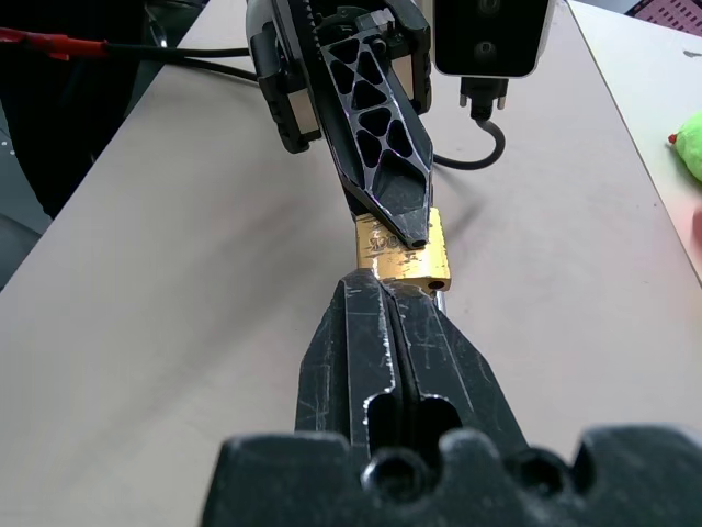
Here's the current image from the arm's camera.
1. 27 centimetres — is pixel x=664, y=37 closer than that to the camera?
No
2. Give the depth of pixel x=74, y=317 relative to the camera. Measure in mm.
~198 millimetres
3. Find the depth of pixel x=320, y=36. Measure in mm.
~144 millimetres
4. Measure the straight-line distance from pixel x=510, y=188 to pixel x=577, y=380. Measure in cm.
~14.8 centimetres
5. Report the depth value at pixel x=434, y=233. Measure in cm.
~12.5 centimetres
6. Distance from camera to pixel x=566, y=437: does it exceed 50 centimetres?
No
